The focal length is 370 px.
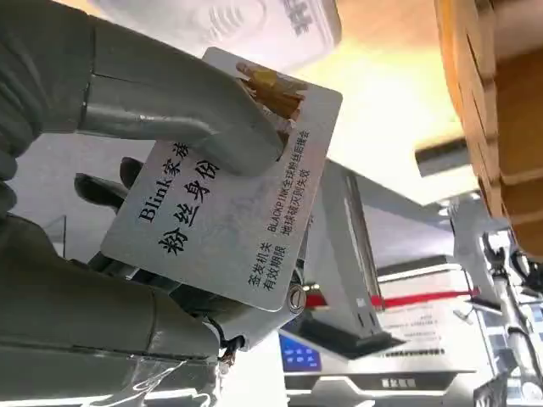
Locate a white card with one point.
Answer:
(228, 216)

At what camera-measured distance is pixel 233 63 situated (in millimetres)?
179

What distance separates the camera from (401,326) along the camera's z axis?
26.300 feet

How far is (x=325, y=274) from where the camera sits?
4.511 ft

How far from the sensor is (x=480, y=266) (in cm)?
309.4

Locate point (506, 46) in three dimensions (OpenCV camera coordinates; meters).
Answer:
(0.103, -0.069, 0.160)

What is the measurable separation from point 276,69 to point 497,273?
216.1 centimetres

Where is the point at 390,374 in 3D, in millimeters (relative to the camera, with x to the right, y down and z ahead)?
(2605, 3740, 7963)

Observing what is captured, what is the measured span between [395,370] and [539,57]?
898.4 cm

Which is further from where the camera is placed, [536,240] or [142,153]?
[142,153]

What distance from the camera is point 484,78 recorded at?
0.118 meters

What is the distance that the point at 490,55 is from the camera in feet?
0.364

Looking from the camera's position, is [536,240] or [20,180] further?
[20,180]

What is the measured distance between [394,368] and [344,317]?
7.755 m

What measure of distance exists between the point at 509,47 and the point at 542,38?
13 millimetres

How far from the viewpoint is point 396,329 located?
8.046m

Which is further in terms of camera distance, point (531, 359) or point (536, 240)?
point (531, 359)

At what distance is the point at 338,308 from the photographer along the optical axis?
132.3 centimetres

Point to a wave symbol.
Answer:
(249,17)
